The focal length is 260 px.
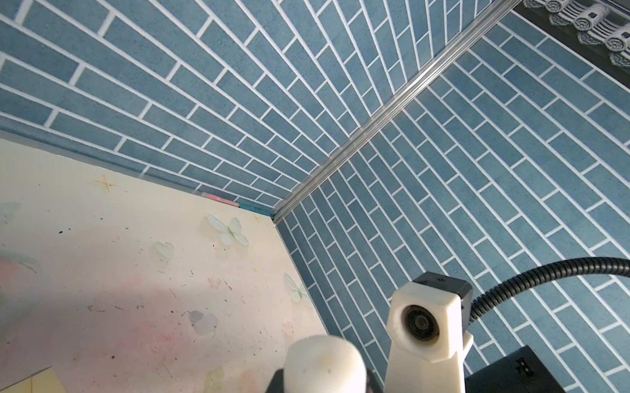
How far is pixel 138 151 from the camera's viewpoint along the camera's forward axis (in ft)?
1.714

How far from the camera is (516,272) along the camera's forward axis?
22.28 inches

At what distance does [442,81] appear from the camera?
74.8cm

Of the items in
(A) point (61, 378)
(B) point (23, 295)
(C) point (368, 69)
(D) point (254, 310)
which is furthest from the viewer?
(C) point (368, 69)

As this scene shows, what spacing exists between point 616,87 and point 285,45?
68.7cm

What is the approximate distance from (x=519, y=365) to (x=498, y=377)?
1.6cm

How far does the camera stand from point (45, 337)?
266 millimetres

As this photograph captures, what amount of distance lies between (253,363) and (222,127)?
1.425ft

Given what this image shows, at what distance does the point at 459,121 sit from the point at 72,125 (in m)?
0.805

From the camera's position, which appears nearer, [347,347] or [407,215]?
[347,347]

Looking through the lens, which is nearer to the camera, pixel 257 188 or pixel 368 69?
pixel 368 69

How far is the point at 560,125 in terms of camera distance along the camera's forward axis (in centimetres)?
59.5

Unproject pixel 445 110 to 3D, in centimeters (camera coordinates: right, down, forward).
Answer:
(35.0, -20.8, 72.3)

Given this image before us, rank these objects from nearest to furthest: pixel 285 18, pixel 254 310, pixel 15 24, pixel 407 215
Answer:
1. pixel 15 24
2. pixel 285 18
3. pixel 254 310
4. pixel 407 215

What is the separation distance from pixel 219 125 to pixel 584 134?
2.549ft

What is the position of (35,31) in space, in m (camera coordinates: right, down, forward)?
(-0.338, -0.185, 0.353)

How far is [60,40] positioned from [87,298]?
308 mm

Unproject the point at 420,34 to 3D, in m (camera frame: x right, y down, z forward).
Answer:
(0.251, -0.351, 0.662)

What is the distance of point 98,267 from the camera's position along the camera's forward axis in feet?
1.156

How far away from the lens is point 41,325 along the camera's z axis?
0.888 feet

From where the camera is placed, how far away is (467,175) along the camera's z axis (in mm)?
660

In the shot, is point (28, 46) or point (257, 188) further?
point (257, 188)

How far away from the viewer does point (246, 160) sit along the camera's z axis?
672 millimetres
